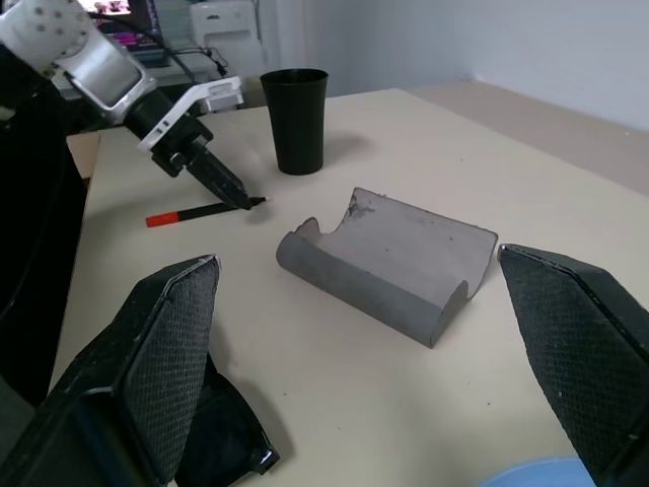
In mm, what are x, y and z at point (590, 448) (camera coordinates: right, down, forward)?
(47, 36, 68)

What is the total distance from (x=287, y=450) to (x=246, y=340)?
0.09m

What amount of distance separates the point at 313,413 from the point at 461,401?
0.09m

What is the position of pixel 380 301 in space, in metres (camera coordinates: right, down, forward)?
(0.045, 0.043, 0.290)

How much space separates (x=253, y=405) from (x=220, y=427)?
34 mm

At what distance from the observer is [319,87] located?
0.45 meters

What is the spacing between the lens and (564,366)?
0.07 m

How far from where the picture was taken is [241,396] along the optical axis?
238 millimetres

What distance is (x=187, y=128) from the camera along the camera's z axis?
380 millimetres

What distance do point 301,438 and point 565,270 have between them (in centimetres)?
20.0

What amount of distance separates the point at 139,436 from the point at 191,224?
390 mm

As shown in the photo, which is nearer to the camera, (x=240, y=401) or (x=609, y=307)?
(x=609, y=307)

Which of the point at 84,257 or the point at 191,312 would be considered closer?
the point at 191,312

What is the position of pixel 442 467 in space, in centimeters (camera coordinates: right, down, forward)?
(6.7, 12.2, 21.3)

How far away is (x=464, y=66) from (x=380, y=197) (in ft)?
2.04

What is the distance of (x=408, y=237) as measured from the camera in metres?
0.36

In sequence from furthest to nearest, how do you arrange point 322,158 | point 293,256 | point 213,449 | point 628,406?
point 322,158 > point 293,256 > point 213,449 > point 628,406

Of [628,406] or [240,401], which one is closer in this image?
[628,406]

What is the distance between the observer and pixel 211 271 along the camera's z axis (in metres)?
0.10

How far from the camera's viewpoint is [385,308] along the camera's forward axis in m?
0.29

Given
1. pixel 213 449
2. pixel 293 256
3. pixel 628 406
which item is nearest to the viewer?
pixel 628 406

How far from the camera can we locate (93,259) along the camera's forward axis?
0.39 meters

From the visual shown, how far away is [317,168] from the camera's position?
0.52m
